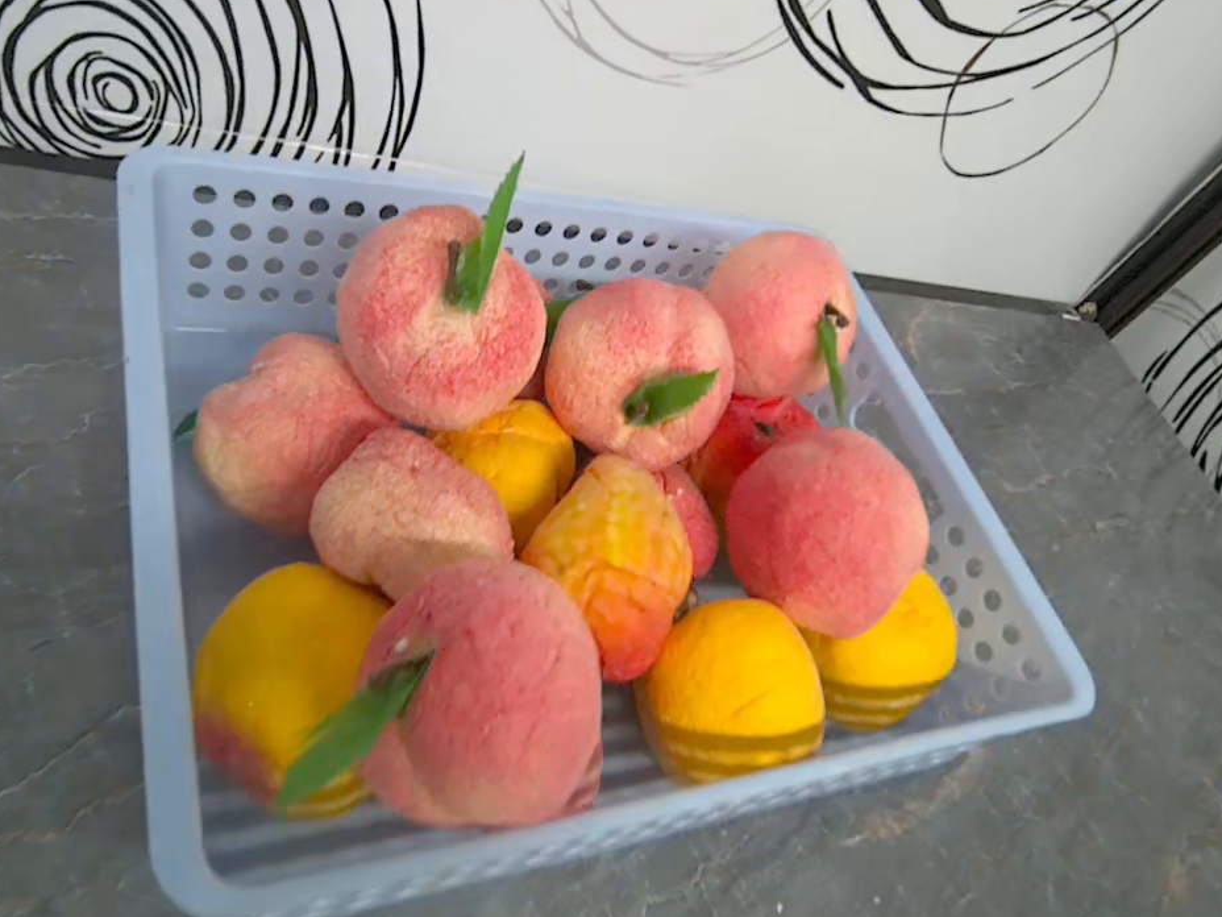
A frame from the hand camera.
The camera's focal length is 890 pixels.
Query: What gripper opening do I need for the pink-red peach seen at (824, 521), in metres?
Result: I'd put it at 0.069 m.
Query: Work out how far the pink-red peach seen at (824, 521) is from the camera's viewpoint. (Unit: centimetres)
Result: I'd estimate 31.5 cm.
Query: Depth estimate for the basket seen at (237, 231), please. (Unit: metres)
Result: 0.359 m.
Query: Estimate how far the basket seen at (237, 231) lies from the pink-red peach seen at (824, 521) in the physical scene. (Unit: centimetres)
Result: That's roughly 25.2 cm.
